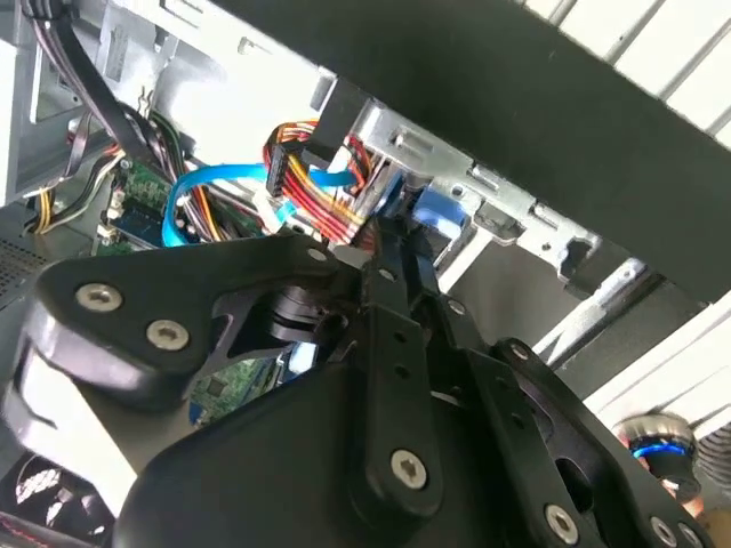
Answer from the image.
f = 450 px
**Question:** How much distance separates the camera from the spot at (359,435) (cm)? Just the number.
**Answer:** 7.0

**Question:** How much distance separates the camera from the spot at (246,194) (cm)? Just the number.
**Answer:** 29.5

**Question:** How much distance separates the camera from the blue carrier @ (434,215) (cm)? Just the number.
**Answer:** 14.4

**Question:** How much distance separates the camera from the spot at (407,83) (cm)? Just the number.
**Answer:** 11.4

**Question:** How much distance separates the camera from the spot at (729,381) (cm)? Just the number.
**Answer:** 36.9

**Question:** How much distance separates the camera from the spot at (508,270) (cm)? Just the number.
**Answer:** 26.1

